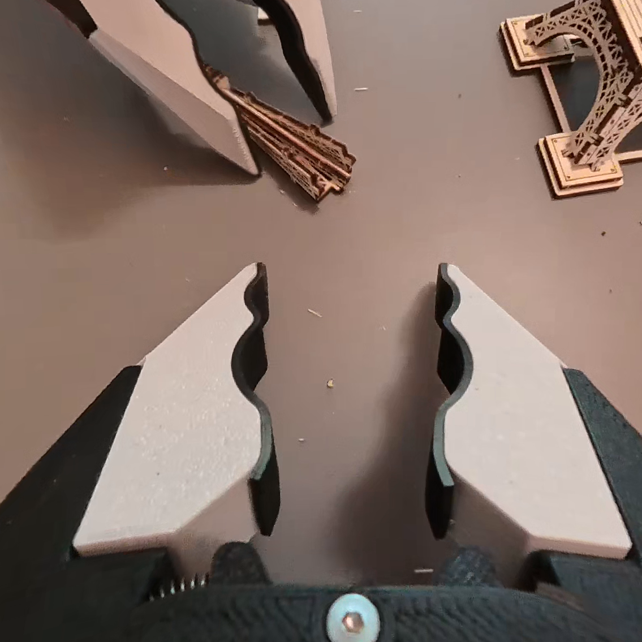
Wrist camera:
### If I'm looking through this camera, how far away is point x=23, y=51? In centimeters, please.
20.7 centimeters

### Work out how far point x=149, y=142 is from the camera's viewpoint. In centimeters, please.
18.7 centimeters

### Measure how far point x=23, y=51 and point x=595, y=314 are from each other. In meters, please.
0.259 meters

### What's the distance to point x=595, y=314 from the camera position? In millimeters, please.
150 millimeters

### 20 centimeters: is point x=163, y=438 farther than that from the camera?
no

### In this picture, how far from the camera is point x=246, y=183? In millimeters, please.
178 millimeters

